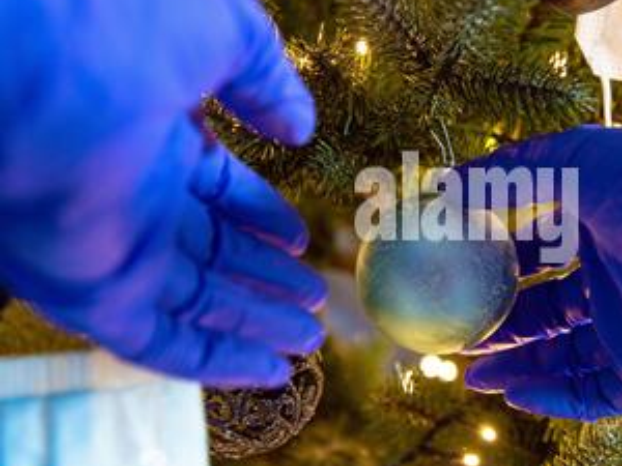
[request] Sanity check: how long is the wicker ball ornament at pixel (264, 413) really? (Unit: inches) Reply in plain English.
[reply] Roughly 2.1 inches.
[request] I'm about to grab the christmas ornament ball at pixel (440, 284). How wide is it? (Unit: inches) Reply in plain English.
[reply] 2.3 inches wide.
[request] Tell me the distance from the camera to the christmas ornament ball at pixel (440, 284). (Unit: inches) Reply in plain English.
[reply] The christmas ornament ball at pixel (440, 284) sits about 23.4 inches away.
